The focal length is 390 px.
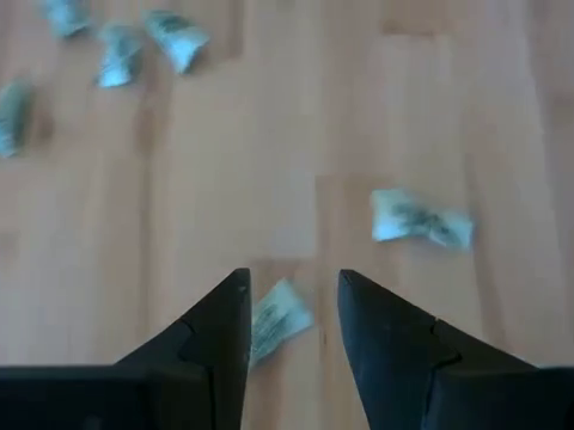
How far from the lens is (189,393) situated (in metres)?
0.046

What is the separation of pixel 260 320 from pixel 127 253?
87 millimetres

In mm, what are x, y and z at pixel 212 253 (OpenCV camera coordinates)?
(-44, 23, 222)

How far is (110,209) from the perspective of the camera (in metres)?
0.227

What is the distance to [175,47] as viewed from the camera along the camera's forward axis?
0.233m

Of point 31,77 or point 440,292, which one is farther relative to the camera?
point 31,77

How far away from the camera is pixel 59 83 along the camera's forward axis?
24.4cm

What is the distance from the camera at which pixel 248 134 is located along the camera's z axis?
0.775ft

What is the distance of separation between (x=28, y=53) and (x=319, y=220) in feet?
0.737

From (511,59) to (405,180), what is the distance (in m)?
0.103

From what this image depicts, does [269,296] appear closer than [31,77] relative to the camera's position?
Yes

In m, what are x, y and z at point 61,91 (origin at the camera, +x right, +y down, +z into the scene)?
(-0.147, -0.081, 0.243)

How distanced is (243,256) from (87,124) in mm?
131

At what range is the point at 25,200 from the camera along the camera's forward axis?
228 millimetres

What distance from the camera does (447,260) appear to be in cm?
22.1

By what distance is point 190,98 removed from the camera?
24.1 cm

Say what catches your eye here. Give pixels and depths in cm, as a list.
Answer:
- sachet [279, 321]: 21.2 cm

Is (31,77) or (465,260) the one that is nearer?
(465,260)
